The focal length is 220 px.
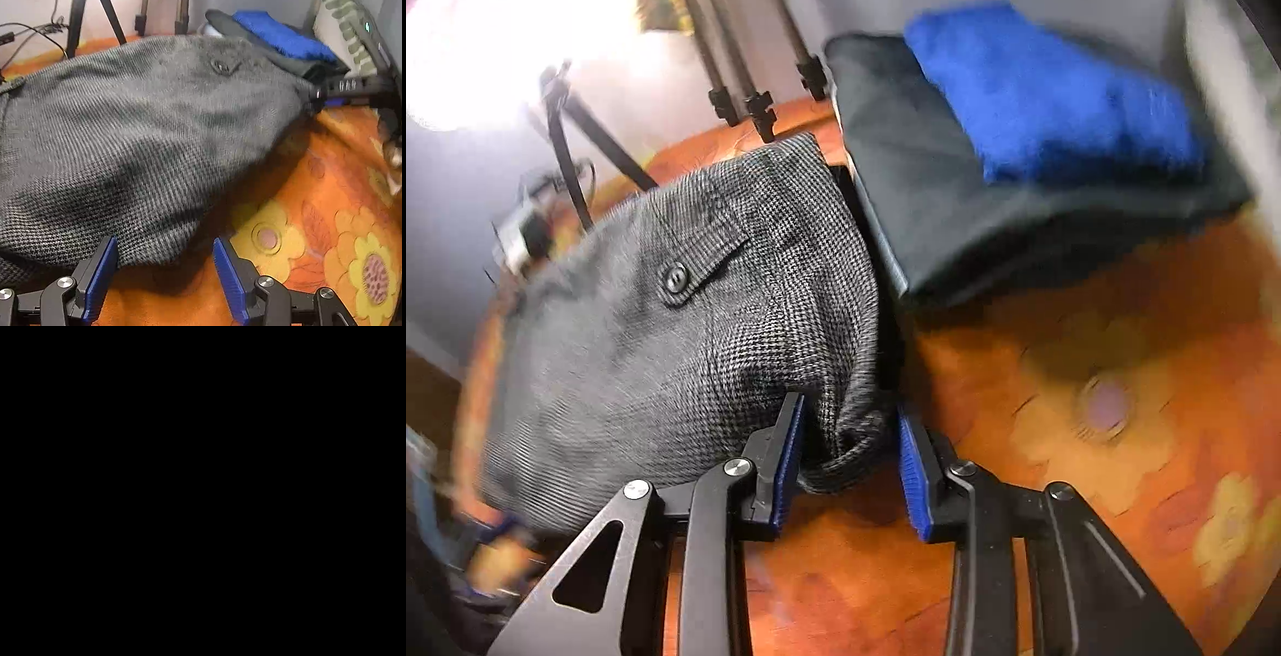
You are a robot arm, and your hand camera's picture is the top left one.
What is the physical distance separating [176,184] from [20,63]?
1.403ft

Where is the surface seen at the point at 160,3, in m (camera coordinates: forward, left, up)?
(0.384, 0.071, 0.362)

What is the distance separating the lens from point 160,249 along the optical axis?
11.1 cm

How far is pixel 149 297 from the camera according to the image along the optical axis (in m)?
0.110

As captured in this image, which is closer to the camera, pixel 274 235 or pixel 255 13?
pixel 274 235

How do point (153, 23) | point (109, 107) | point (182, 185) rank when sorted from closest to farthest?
point (182, 185) < point (109, 107) < point (153, 23)

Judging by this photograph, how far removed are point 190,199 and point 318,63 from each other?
34.2 centimetres

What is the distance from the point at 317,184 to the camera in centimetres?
20.9

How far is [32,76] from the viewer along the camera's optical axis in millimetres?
186

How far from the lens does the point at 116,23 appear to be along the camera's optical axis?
0.915 feet

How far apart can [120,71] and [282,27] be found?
0.404 m

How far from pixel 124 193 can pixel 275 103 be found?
182 mm

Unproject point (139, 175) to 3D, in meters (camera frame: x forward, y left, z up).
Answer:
(0.127, 0.037, -0.008)

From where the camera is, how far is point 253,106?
0.203 m

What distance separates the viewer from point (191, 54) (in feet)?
0.871

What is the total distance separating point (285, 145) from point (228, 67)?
133 mm

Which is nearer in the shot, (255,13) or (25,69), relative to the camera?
(25,69)

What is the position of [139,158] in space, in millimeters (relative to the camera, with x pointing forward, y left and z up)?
(130, 38, 3)

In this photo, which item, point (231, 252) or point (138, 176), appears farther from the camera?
point (138, 176)

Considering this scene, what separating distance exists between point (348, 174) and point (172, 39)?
0.296 meters

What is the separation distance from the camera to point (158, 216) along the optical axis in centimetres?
11.7

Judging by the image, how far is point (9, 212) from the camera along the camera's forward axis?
0.088 m

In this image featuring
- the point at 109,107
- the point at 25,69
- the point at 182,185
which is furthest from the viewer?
the point at 25,69
